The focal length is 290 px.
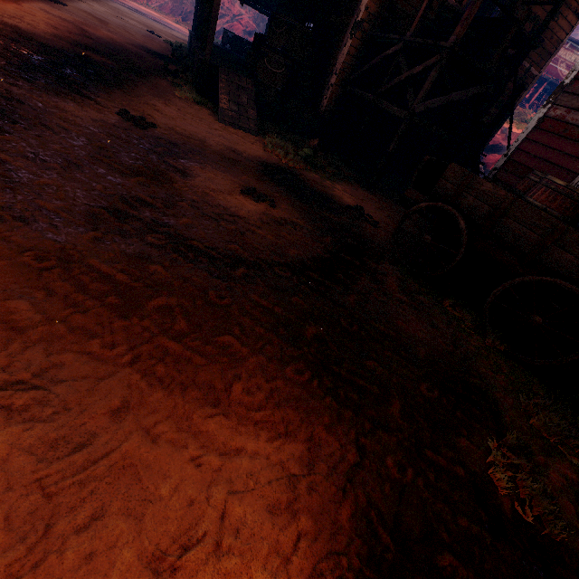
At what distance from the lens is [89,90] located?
564 centimetres

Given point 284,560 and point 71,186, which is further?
point 71,186

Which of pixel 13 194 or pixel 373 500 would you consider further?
pixel 13 194

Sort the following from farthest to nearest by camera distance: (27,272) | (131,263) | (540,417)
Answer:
1. (540,417)
2. (131,263)
3. (27,272)

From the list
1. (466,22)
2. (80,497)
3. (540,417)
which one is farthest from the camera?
(466,22)

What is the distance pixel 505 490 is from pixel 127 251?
3734 millimetres

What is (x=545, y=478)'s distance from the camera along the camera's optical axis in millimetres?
2553

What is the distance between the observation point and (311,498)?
1.71 m

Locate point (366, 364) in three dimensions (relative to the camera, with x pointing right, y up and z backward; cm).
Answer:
(74, -71, -276)

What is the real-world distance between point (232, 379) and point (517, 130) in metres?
32.0

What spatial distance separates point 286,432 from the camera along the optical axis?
1.97 meters

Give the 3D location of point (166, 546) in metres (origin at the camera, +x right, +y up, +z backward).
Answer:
(-0.57, -1.19, -1.34)

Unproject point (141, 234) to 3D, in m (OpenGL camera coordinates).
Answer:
(-1.51, 0.56, -2.96)

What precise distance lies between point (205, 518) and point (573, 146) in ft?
25.4

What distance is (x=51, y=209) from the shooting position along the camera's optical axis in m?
2.71

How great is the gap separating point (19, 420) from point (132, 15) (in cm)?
3013

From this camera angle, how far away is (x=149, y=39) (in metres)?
14.8

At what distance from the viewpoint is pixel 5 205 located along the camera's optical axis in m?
2.54

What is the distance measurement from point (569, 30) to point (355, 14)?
8385 mm

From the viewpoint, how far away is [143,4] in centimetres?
3862

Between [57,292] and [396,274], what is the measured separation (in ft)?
13.8

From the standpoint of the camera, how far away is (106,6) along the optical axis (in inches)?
744

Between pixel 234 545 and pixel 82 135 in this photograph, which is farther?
pixel 82 135
